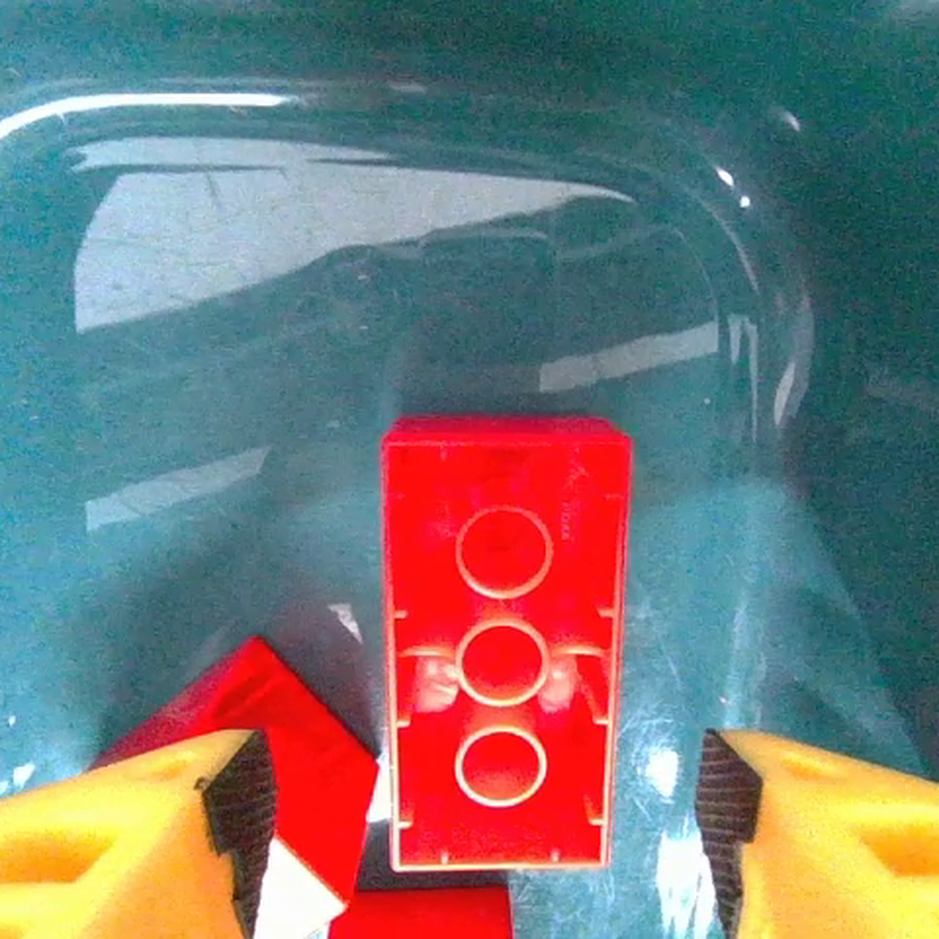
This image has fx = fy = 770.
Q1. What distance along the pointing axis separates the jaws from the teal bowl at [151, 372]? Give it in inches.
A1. Approx. 1.7 in.

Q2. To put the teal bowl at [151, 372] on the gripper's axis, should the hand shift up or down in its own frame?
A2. Up.

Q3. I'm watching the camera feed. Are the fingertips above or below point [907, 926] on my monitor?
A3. Above.

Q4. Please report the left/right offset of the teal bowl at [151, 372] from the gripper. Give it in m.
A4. 0.050 m to the left.

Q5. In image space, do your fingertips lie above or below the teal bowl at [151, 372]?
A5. Below.

